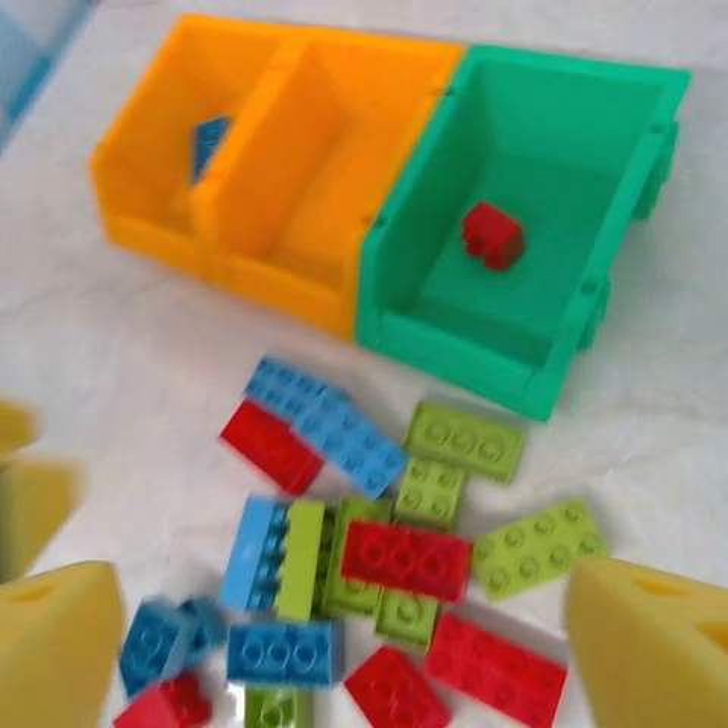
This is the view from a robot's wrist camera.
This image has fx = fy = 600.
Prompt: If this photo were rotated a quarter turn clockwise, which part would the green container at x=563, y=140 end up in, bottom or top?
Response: bottom

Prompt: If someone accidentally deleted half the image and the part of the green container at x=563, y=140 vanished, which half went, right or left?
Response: right

